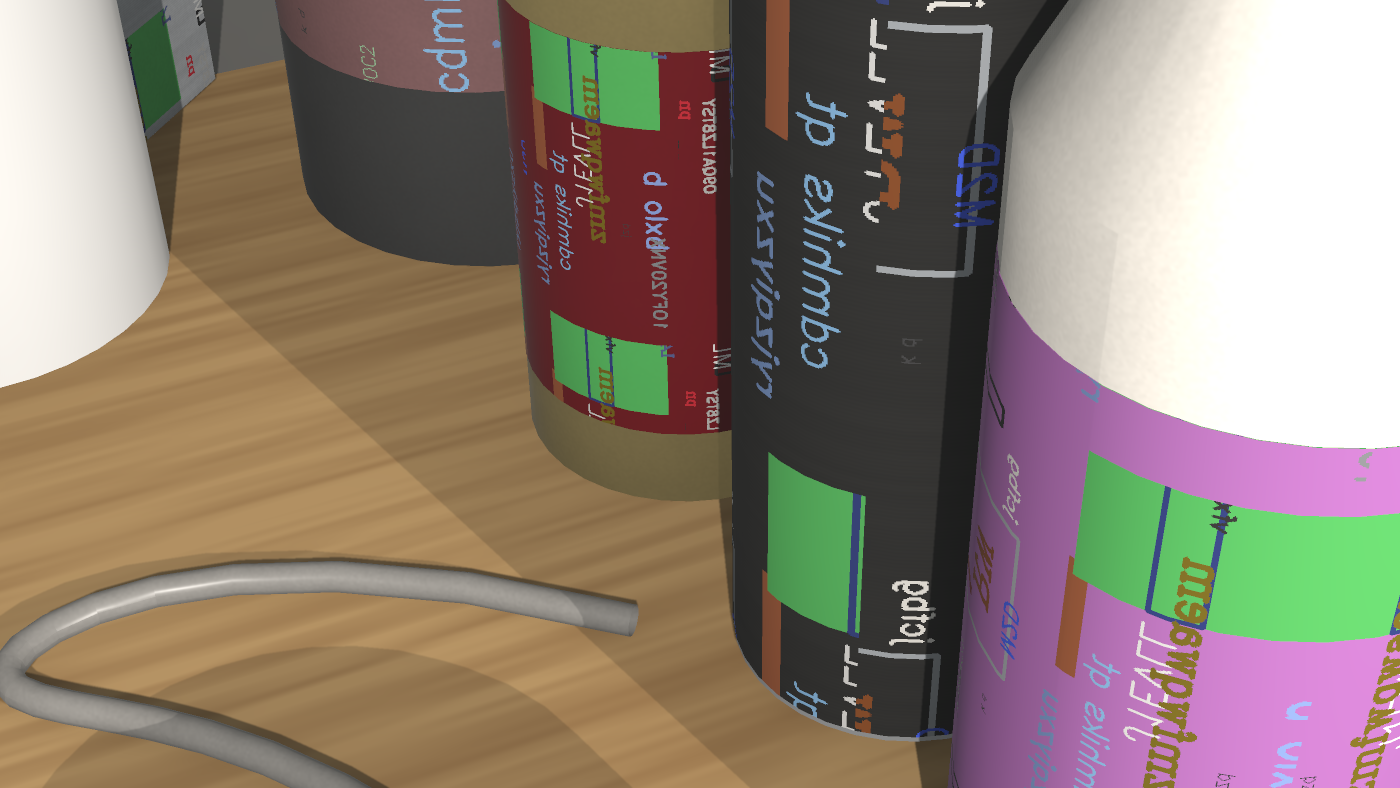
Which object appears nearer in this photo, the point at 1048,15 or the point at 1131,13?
the point at 1131,13

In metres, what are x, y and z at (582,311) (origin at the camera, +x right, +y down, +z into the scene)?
(-0.019, -0.014, 0.336)

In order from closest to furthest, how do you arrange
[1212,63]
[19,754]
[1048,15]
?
[1212,63] < [1048,15] < [19,754]

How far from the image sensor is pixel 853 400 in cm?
26.7

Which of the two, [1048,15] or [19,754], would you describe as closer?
[1048,15]

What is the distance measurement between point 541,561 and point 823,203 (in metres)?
0.113

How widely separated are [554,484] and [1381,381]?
0.629 feet

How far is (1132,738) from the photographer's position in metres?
0.225

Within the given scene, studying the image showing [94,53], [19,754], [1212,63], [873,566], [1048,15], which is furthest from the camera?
[94,53]

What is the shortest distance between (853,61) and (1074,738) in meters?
0.082

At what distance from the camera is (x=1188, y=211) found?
187mm

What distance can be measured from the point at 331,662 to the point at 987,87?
15.0 cm

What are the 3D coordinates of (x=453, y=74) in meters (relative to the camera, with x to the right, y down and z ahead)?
(-0.047, -0.061, 0.386)

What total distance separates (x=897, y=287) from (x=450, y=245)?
17.4 cm

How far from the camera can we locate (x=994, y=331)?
223 mm

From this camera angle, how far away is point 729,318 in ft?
1.086

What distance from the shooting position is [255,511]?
35.4cm

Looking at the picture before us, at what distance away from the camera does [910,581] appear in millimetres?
284

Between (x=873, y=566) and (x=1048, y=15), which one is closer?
(x=1048, y=15)

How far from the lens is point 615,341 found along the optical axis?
0.336 metres

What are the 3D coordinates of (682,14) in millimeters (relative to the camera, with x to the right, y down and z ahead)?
(-3, -55, 297)

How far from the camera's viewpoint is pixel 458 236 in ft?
1.340

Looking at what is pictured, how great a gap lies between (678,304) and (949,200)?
0.295 ft
